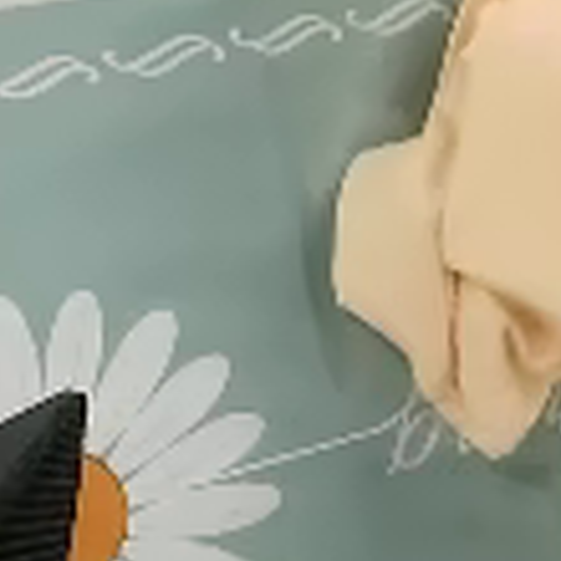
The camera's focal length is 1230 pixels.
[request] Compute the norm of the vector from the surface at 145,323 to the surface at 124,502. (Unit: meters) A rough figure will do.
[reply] 0.05 m
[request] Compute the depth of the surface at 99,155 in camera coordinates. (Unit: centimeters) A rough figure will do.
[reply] 33 cm
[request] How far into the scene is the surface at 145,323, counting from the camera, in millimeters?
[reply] 331 mm
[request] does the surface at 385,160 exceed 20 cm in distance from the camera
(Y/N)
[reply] Y
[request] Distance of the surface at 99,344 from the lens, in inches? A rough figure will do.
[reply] 13 in
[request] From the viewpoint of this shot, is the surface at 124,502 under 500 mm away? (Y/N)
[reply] Y
